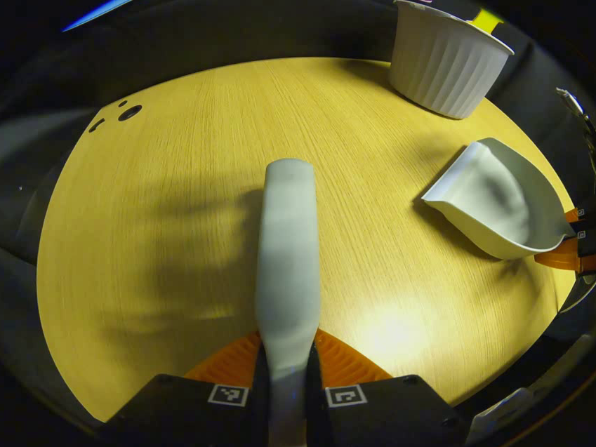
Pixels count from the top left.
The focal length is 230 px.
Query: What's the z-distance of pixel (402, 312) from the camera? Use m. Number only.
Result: 0.156
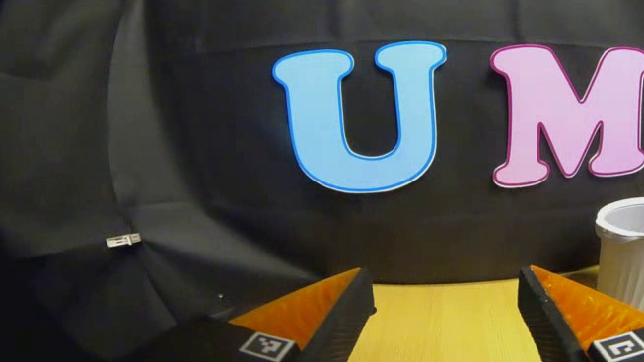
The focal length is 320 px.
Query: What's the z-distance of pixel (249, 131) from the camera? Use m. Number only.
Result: 0.690
